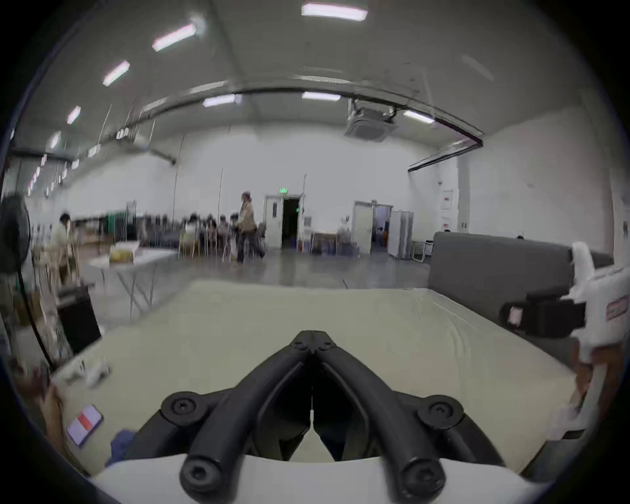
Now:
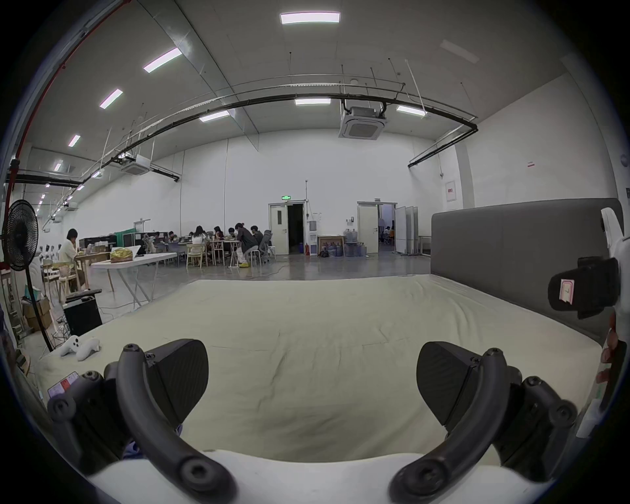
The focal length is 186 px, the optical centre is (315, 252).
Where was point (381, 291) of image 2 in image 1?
[384, 306]
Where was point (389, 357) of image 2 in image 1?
[400, 378]
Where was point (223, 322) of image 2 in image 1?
[235, 336]
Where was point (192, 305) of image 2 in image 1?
[197, 312]
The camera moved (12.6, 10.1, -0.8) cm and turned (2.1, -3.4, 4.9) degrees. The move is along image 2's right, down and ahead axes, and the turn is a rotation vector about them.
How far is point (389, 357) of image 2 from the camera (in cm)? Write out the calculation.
Match in image 1: (400, 378)
Lens distortion: too large to triangulate
Depth ≈ 44.8 cm
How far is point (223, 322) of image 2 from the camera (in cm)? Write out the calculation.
Match in image 1: (235, 336)
Lens distortion: too large to triangulate
Depth ≈ 67.5 cm
